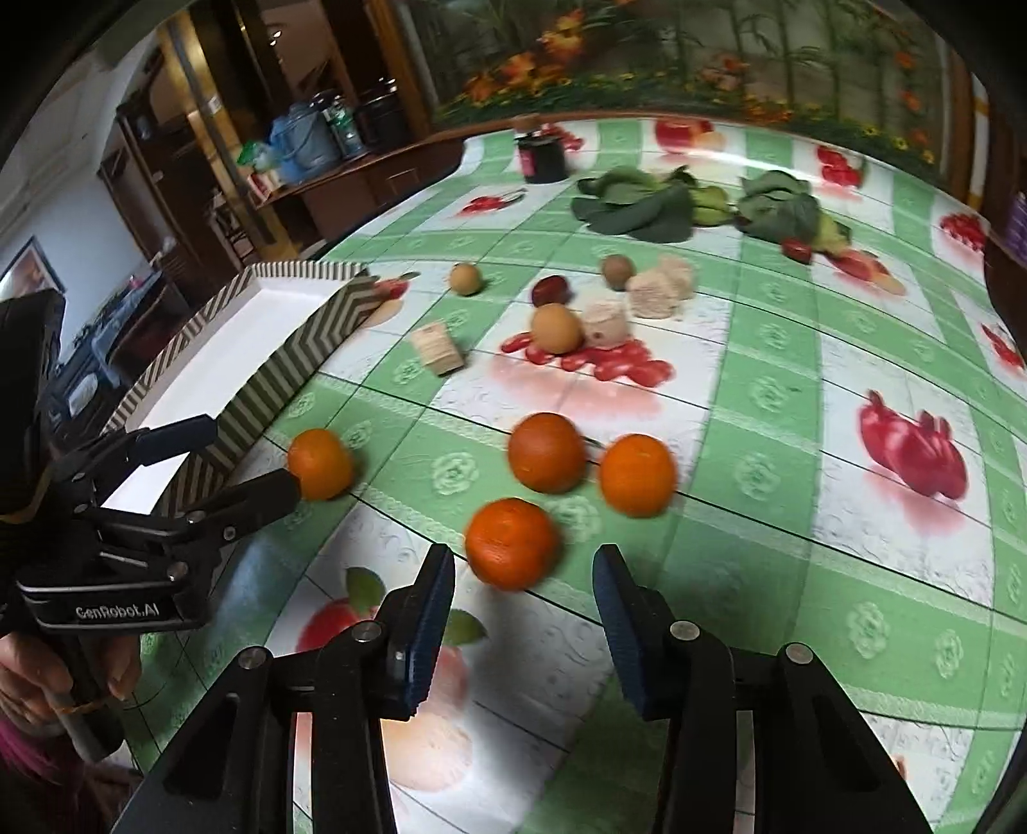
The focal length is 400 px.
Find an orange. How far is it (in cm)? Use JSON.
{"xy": [511, 539], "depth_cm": 12.7}
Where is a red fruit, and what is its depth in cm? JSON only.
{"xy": [522, 340], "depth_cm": 22.2}
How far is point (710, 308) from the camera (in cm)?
20.8
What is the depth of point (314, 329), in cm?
23.8
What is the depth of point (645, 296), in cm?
19.9
